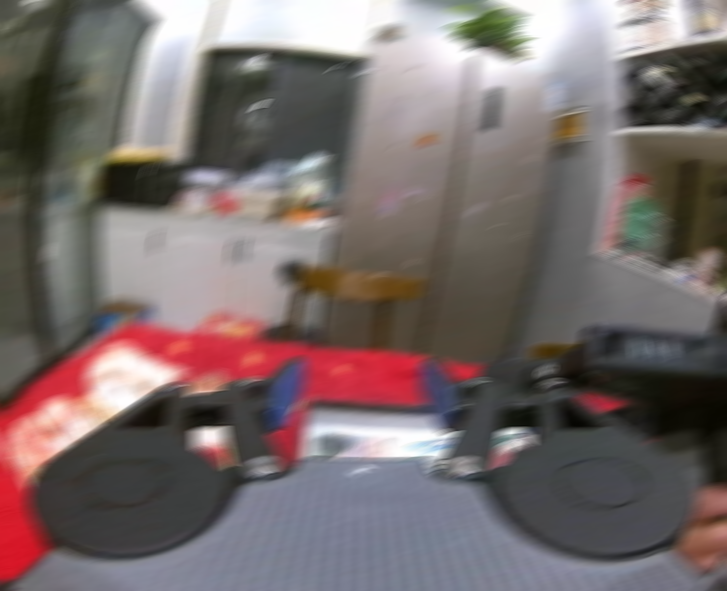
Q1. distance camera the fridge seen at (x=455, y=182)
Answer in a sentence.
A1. The image puts the fridge seen at (x=455, y=182) at a depth of 1.38 m.

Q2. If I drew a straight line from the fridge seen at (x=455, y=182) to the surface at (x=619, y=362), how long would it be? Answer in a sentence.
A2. distance from the fridge seen at (x=455, y=182) to the surface at (x=619, y=362) is roughly 1.39 m

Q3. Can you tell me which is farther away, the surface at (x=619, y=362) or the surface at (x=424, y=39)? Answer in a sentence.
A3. Between the surface at (x=619, y=362) and the surface at (x=424, y=39), the greater distance from the camera belongs to the surface at (x=424, y=39).

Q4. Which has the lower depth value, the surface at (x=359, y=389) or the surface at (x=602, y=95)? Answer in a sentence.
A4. The surface at (x=359, y=389) and the surface at (x=602, y=95) differ in depth, and the closer of them is the surface at (x=359, y=389).

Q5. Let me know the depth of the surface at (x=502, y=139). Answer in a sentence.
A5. In this image, the depth of the surface at (x=502, y=139) is roughly 1.34 m.

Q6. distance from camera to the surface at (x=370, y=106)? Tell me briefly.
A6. The scene depth at the surface at (x=370, y=106) is 1.25 m.

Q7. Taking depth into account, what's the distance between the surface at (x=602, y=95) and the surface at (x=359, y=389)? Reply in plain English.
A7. Straight-line distance, the surface at (x=602, y=95) to the surface at (x=359, y=389): 1.64 m.

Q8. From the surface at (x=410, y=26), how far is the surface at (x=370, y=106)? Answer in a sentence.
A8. A string stretched from the surface at (x=410, y=26) to the surface at (x=370, y=106) would measure 1.21 m.

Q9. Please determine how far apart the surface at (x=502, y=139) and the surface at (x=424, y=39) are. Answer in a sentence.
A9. The segment joining the surface at (x=502, y=139) and the surface at (x=424, y=39) has a length of 0.57 m.

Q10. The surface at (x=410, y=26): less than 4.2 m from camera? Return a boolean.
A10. true

